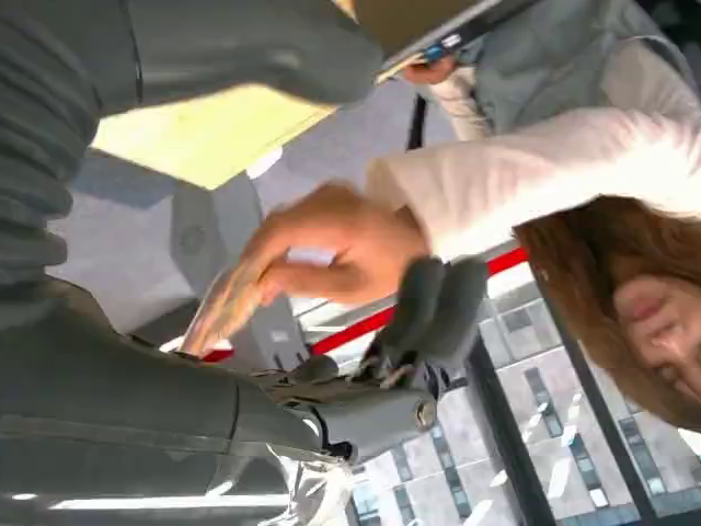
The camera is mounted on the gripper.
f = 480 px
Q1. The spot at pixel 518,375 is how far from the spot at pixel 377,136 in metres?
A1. They're about 1.73 m apart.

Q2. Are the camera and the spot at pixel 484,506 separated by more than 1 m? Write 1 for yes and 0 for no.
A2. 1

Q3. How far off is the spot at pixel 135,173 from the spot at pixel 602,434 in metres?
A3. The distance is about 2.61 m.

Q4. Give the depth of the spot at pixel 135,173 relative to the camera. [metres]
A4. 1.67 m.

